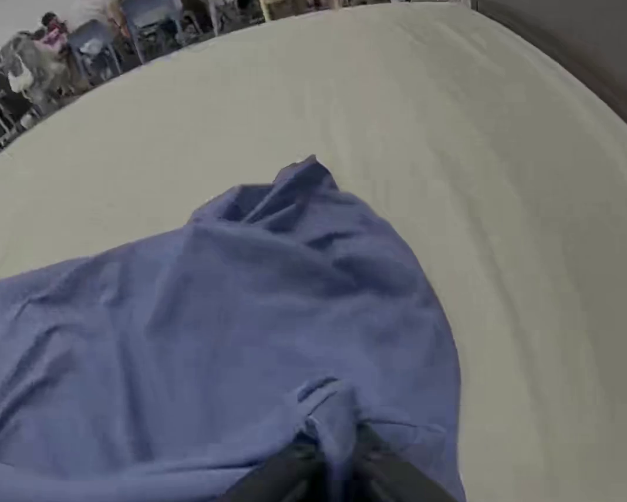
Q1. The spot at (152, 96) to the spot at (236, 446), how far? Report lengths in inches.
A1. 29.6 inches

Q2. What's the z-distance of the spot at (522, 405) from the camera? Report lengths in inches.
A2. 6.7 inches

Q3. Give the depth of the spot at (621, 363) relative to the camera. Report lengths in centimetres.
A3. 16.5 centimetres

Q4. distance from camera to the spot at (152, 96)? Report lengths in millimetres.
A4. 656 millimetres

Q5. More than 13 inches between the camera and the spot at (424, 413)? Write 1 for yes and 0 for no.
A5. 0

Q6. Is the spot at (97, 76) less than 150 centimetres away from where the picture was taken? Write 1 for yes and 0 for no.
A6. 0

